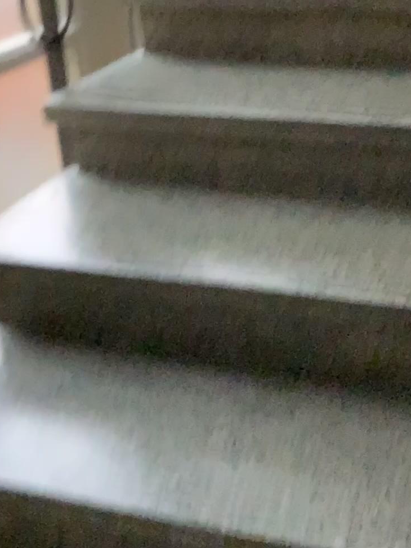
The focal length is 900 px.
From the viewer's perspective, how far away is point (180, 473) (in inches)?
48.2

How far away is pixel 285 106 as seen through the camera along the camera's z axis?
5.18 ft

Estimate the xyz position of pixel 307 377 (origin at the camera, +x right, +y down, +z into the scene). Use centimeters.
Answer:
(15, 15, 138)

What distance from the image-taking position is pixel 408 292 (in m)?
1.27

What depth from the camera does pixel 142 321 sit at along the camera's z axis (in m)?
1.50

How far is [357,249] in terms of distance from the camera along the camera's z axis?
1.39 metres

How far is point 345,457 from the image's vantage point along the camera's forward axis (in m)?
1.22

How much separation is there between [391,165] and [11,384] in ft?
2.32

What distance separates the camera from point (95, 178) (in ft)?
5.77

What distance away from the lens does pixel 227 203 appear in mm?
1585

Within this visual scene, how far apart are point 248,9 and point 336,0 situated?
0.63 feet

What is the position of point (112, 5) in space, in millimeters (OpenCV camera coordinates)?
(-264, -754, 2497)

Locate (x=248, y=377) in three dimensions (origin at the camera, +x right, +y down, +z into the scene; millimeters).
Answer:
(65, 154, 1399)

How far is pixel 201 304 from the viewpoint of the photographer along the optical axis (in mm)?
1418
